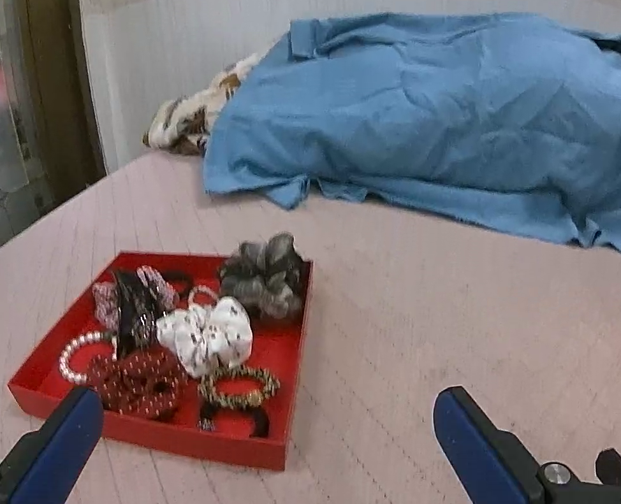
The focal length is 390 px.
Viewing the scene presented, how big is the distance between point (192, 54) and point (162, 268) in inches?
32.86

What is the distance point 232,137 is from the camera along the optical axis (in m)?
0.714

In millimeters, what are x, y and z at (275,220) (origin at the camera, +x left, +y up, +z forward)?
(52, 48, 589)

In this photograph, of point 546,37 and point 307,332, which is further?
point 546,37

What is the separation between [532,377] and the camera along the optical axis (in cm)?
31.5

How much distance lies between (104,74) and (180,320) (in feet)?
3.700

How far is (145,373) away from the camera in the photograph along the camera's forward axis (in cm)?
27.5

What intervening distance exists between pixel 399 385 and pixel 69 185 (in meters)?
1.142

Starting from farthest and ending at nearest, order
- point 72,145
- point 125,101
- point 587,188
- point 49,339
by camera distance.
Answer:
point 125,101
point 72,145
point 587,188
point 49,339

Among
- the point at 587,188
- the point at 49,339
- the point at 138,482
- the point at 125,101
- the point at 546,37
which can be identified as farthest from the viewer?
the point at 125,101

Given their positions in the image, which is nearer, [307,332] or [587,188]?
[307,332]

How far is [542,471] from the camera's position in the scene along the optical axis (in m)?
0.064

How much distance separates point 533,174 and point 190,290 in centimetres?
56.6

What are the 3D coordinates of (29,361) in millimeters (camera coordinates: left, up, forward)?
(239, -92, 263)

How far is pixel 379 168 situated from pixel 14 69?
98.0 centimetres

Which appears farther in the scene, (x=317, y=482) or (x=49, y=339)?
(x=49, y=339)

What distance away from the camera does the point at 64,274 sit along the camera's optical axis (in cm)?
45.3

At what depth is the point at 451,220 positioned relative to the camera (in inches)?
23.75

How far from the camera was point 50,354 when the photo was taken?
0.294 m

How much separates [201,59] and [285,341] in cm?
95.1

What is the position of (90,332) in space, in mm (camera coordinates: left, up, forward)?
(221, -80, 346)

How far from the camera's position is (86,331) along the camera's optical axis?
34.5 centimetres

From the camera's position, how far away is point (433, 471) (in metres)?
0.237
